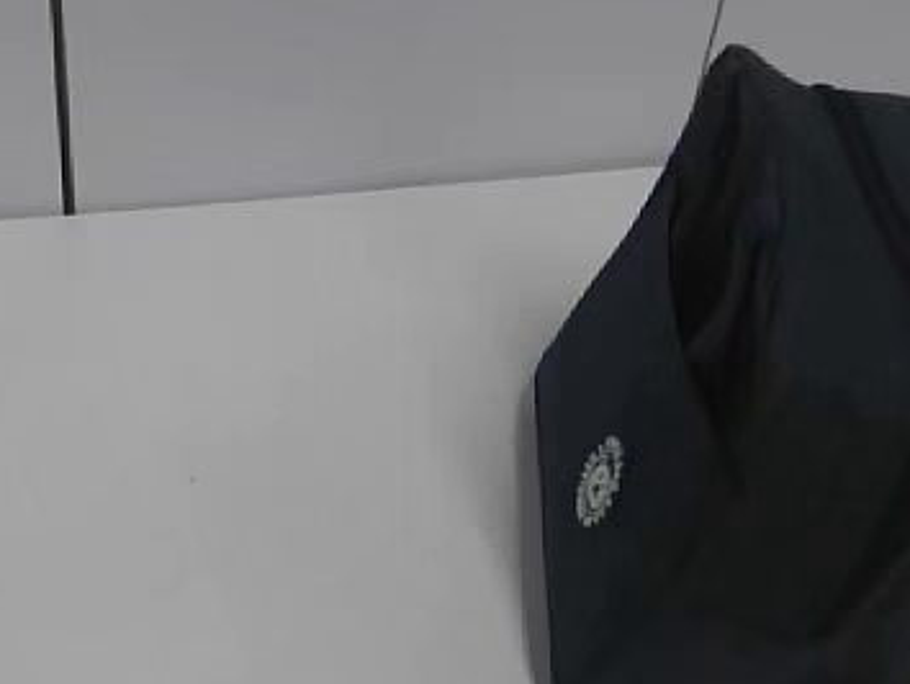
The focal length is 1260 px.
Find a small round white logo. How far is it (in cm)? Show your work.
Pixel: (595, 479)
Endpoints: (585, 524), (613, 439)
Apparent size = sqrt((613 - 585)**2 + (524 - 439)**2) = 89 px
Physical size ~ 3.2 cm
Distance = focal length * physical size / apparent size = 1260 * 3.2 / 89 = 45.3 cm
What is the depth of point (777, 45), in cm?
66.3
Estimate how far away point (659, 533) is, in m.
0.383
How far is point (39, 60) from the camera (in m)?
0.556
